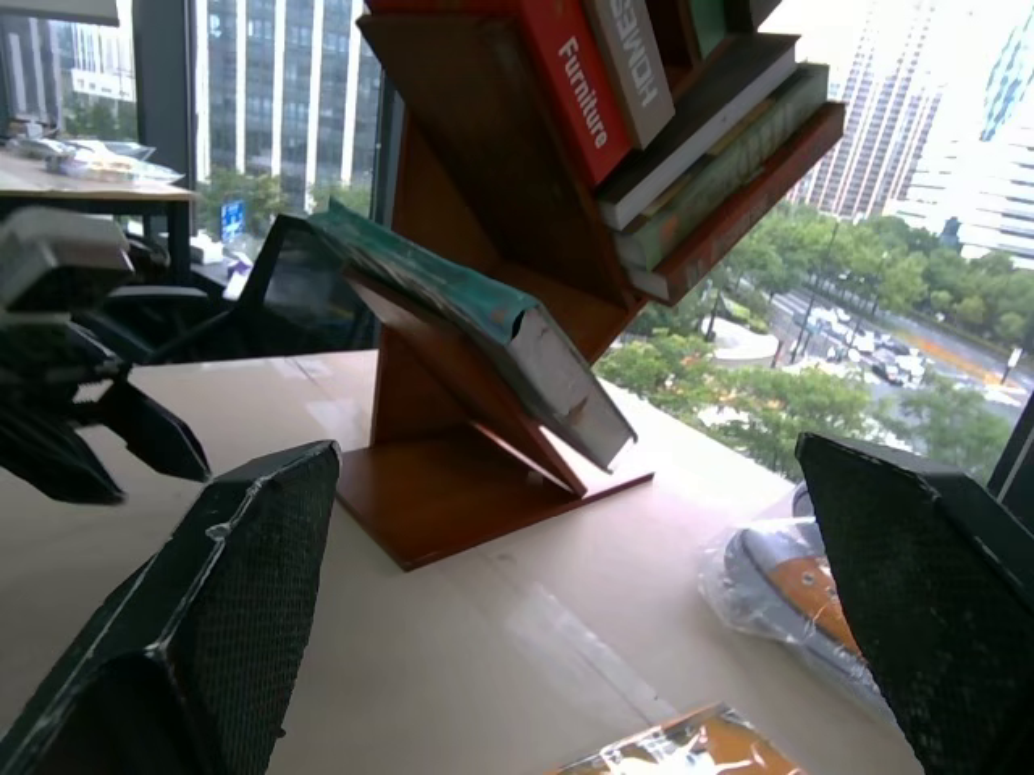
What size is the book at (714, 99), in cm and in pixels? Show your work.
True span ≈ 16.7 cm
Edges: (599, 207), (784, 35)
Span in pixels = √((784 - 599)² + (207 - 35)²) = 253 px
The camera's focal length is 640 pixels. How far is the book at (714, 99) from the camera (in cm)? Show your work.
Distance = focal length · true span / span in pixels = 640 · 16.7 / 253 = 42.2 cm
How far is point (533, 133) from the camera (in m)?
0.387
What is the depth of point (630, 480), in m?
0.575
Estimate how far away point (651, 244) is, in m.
0.434
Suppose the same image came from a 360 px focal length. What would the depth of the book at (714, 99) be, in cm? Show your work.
Distance = focal length · true span / span in pixels = 360 · 16.7 / 253 = 23.8 cm
